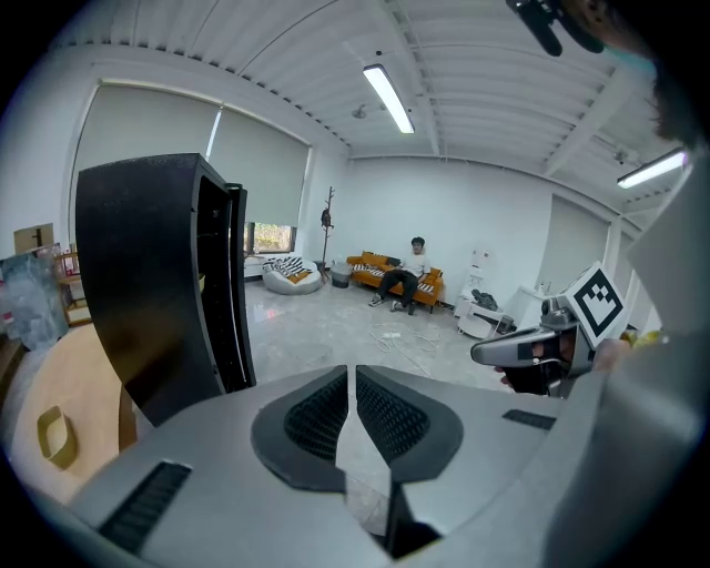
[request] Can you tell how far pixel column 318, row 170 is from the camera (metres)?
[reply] Depth: 2.847 metres.
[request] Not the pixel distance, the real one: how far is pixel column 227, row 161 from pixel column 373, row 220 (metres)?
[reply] The distance is about 2.698 metres.
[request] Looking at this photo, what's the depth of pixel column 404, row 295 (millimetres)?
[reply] I'd say 2431 millimetres.
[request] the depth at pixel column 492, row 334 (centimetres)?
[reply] Somewhere near 194.7 centimetres.
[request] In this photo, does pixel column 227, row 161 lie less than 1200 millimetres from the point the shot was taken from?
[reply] No
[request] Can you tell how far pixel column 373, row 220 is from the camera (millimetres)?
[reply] Estimated at 3290 millimetres.
